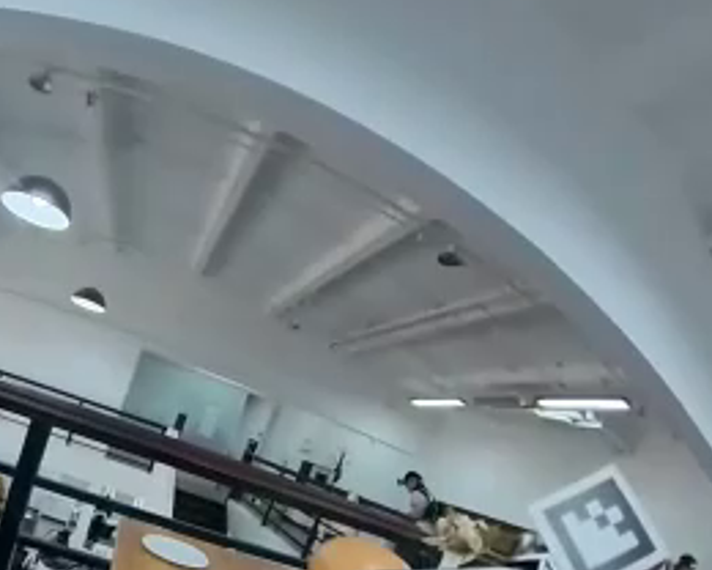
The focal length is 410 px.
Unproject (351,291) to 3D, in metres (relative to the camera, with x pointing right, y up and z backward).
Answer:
(-0.051, -0.087, -5.752)

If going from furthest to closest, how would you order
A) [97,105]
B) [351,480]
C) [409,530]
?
[351,480]
[97,105]
[409,530]

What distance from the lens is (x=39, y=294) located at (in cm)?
506.5

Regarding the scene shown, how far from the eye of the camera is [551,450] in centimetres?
540.5

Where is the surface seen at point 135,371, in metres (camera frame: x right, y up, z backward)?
(-3.304, -1.178, -5.722)

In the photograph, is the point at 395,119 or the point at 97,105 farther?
the point at 97,105

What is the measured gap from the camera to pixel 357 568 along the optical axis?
0.250 meters

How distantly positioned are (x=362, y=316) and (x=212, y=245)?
2314 millimetres

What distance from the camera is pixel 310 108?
1.425 metres

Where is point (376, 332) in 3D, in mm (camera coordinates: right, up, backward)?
(297, -659, -6219)

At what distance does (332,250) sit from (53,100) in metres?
3.365

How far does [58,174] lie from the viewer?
422.7 cm

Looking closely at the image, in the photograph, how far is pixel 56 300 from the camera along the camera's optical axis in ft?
17.011

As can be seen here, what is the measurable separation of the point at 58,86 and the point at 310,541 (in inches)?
196.71

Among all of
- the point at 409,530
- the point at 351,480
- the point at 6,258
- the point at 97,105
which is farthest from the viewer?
the point at 351,480

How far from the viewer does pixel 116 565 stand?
0.497 m

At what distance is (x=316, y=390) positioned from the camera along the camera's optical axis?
6.858 m

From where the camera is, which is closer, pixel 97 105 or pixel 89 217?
pixel 97 105

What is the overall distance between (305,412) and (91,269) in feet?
13.597

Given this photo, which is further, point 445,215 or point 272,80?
point 445,215

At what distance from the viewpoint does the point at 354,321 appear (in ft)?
21.298

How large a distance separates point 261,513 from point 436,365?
3435 mm

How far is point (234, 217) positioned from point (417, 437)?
4742mm
